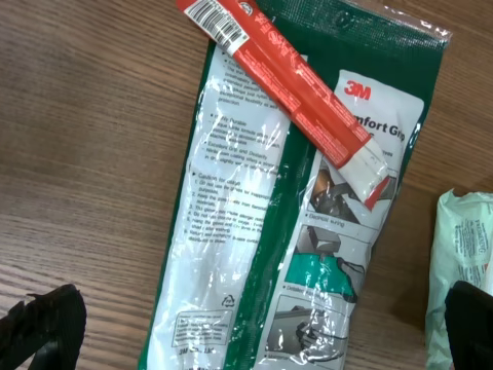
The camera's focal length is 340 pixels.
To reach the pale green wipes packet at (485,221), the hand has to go right.
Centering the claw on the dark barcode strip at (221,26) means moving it 1.0 inches to the left and 2.8 inches up.
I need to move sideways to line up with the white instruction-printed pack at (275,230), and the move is 0.1 inches to the right.
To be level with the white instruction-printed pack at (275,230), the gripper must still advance 3.8 inches.
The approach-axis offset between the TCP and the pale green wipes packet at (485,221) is 4.1 inches.
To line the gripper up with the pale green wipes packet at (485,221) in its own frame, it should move 5.2 inches to the right and 1.5 inches down.
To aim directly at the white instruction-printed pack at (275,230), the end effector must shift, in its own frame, down.
